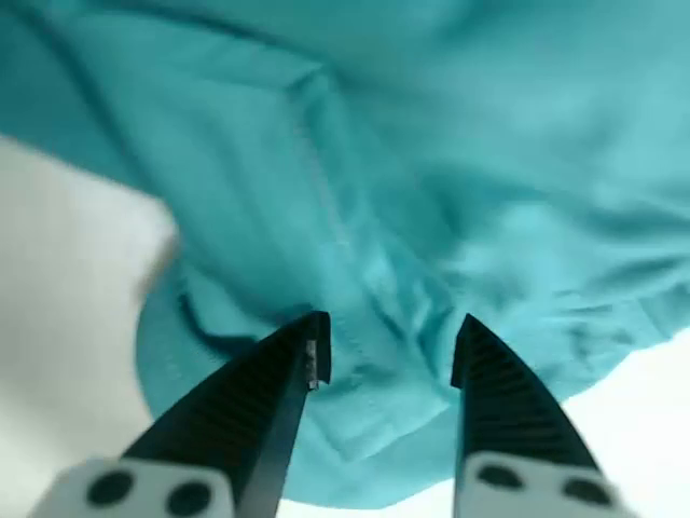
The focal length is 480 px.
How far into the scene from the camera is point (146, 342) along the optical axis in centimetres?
14.4

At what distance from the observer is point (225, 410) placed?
0.094m

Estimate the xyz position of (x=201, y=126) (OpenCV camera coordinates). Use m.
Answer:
(-0.041, -0.035, 0.128)

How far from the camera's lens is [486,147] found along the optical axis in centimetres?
12.7

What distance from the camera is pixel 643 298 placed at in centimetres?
14.2

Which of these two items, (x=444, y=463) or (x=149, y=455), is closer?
(x=149, y=455)

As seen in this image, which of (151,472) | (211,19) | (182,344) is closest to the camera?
(151,472)

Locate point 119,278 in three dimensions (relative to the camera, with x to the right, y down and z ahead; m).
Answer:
(-0.073, 0.006, 0.150)

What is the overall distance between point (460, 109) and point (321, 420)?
9.8 cm

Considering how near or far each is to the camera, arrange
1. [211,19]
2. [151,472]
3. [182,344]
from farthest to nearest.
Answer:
[182,344] → [211,19] → [151,472]

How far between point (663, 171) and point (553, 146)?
0.096ft

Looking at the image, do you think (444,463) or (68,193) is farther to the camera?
(444,463)

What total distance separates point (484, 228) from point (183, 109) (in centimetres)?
8.5

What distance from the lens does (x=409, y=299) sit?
0.139 metres

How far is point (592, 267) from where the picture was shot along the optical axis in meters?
0.138

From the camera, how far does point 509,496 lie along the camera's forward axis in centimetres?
7.1

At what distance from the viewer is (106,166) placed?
134mm

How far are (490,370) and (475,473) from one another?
0.108 feet

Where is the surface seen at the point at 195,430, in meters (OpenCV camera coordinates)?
(-0.029, 0.031, 0.089)

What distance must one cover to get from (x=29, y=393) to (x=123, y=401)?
3.4cm

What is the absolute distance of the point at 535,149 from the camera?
0.127 m

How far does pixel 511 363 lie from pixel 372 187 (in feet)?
0.187

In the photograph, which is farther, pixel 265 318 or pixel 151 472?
pixel 265 318
